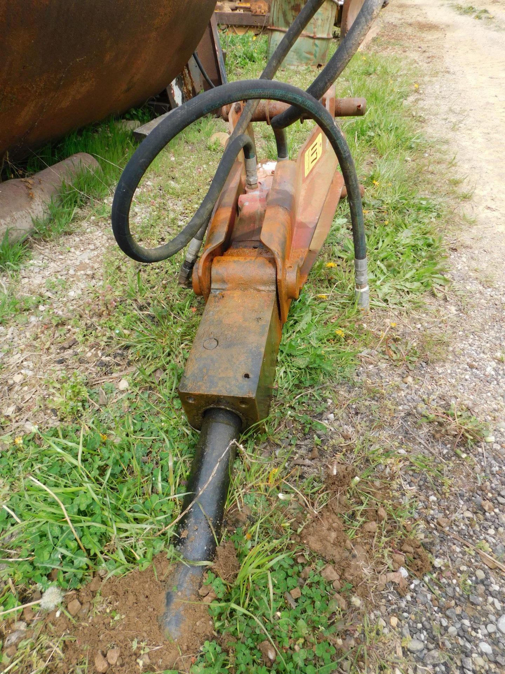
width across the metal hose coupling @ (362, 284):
3 centimeters.
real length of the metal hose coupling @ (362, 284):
13 centimeters.
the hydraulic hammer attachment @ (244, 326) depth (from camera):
101 centimeters.
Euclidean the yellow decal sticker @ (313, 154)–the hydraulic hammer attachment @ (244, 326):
66 centimeters.
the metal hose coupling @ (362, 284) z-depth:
138 centimeters.
